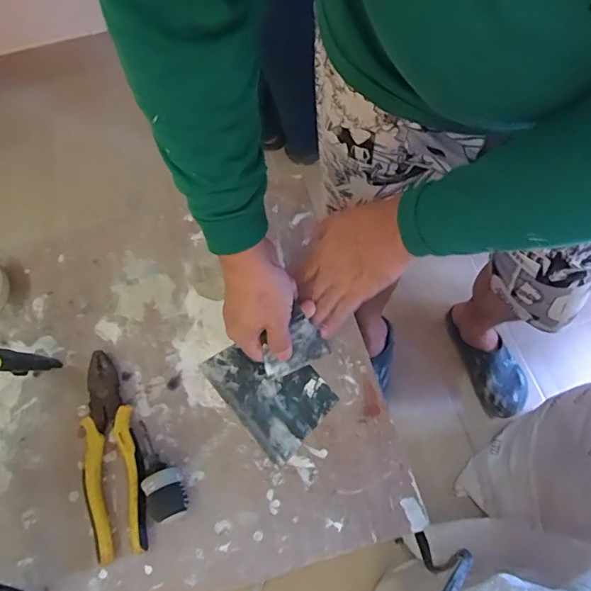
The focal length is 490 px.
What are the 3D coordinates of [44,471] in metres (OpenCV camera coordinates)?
(-0.263, 0.185, 0.516)

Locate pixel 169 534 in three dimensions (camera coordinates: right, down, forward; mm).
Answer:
(-125, 237, 489)

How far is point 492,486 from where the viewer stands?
99.7 cm

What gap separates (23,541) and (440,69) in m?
0.567

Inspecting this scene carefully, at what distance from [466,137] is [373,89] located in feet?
0.335

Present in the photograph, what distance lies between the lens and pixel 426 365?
119.0 cm

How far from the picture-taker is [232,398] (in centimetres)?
54.7

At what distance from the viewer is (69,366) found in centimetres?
56.5

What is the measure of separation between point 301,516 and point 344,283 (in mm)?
244

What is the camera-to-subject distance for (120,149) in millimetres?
1632

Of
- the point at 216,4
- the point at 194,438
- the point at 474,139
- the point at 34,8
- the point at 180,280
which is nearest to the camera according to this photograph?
the point at 216,4

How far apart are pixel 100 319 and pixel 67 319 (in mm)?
39

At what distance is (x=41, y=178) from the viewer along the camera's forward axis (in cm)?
154.8

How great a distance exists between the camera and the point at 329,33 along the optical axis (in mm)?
483

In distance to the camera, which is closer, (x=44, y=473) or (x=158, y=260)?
(x=44, y=473)

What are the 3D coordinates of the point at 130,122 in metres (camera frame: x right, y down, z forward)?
(-0.553, -0.581, 1.653)

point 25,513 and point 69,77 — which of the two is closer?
point 25,513

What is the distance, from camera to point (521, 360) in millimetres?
1147

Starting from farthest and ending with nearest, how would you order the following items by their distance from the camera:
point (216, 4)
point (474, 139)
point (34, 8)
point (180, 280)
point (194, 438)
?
point (34, 8) > point (180, 280) > point (194, 438) > point (474, 139) > point (216, 4)

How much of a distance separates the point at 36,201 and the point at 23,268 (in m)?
1.055

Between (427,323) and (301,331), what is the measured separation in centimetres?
76.2

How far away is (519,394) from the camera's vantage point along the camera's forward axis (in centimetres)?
107.6

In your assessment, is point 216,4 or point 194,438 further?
point 194,438
